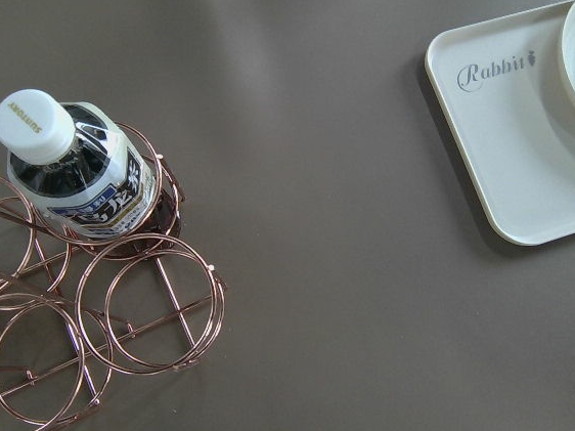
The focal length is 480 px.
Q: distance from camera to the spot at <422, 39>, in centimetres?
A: 48.2 centimetres
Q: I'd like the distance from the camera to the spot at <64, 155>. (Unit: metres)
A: 0.235 metres
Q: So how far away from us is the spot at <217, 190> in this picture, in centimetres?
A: 43.1 centimetres
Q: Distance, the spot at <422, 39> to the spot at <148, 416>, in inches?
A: 16.9 inches
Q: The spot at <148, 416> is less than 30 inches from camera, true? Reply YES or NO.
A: YES
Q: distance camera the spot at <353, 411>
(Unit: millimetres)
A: 388 millimetres
